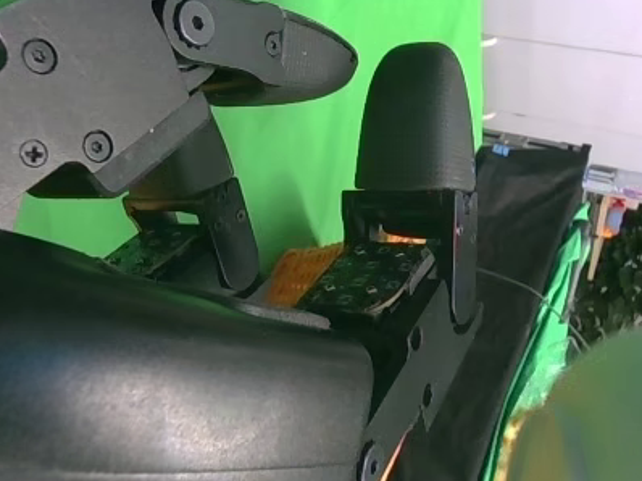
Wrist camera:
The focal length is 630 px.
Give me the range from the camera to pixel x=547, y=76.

92.9 inches or so.

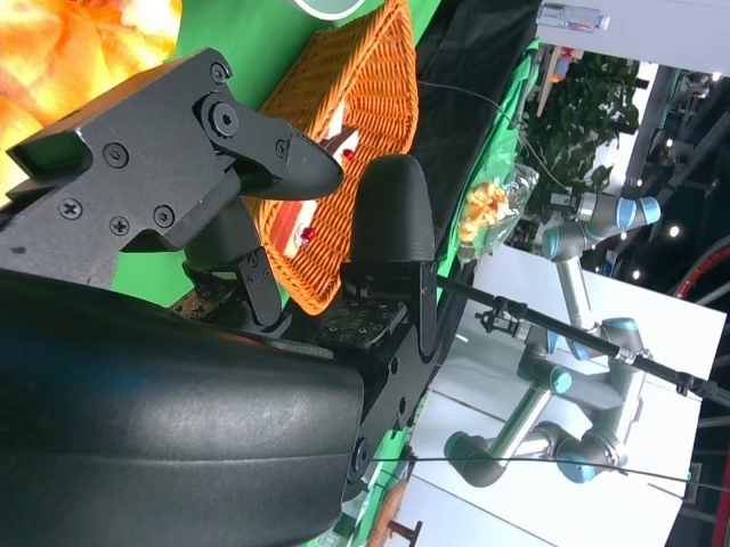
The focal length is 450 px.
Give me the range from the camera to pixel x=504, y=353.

57.8 inches or so.

